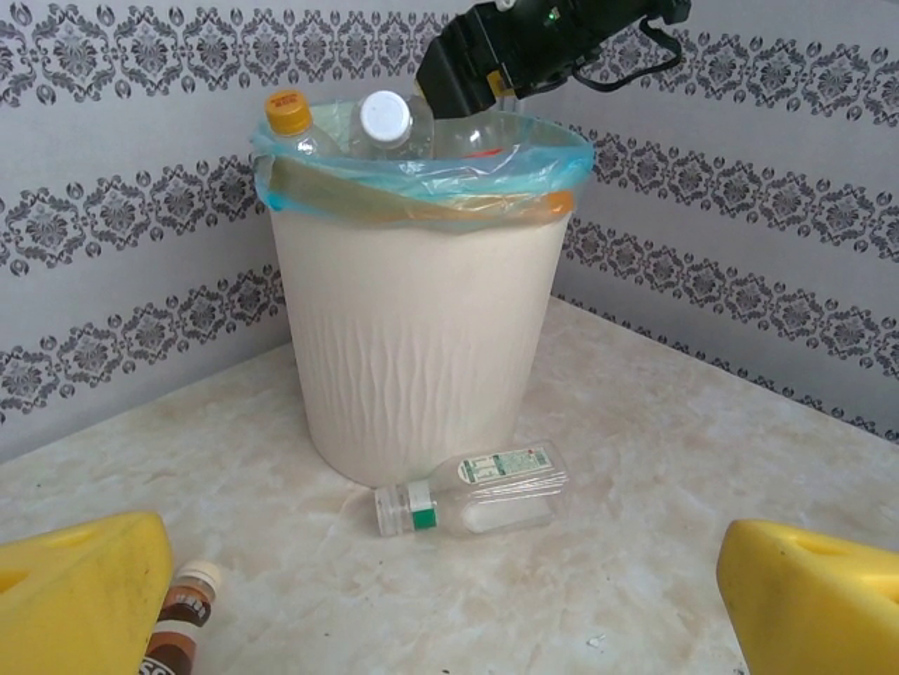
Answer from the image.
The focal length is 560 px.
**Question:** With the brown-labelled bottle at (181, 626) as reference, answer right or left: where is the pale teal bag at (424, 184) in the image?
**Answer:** Right

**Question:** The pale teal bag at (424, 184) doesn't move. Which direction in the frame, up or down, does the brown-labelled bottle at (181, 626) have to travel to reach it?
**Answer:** Up

